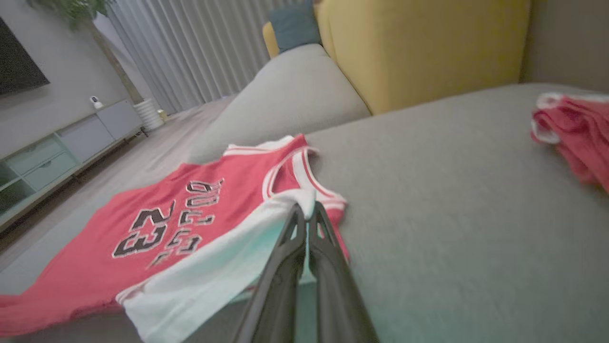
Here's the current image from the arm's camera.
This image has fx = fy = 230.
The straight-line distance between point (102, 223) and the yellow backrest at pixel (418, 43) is 65.4 cm.
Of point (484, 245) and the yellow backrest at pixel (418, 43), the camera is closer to point (484, 245).
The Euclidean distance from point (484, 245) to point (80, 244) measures 49.3 cm.
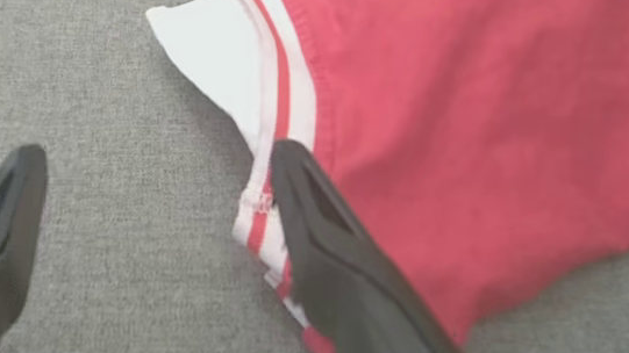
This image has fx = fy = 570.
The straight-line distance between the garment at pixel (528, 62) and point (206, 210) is 10.6 cm.
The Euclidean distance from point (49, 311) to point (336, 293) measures 9.1 cm.
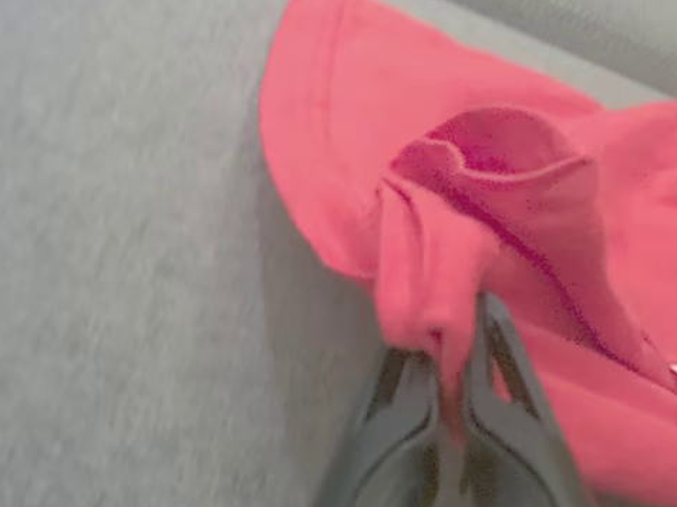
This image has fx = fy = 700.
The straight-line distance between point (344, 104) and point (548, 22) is 33.0 cm.
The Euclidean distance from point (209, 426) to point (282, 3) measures 16.9 cm.
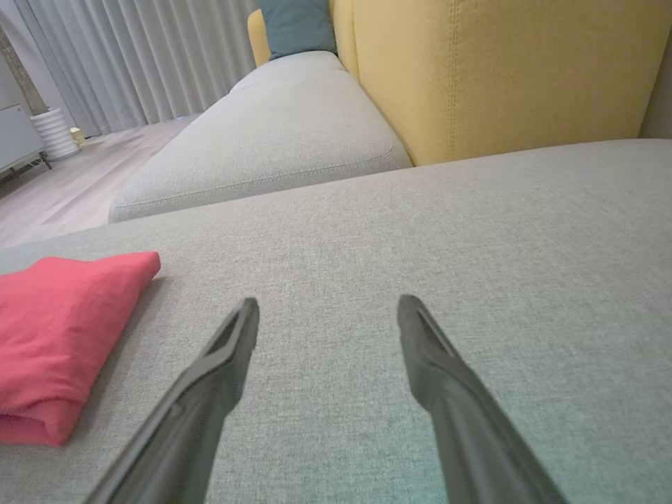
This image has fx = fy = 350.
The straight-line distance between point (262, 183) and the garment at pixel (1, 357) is 44.8 cm.
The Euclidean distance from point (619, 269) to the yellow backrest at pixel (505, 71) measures 35.3 cm.
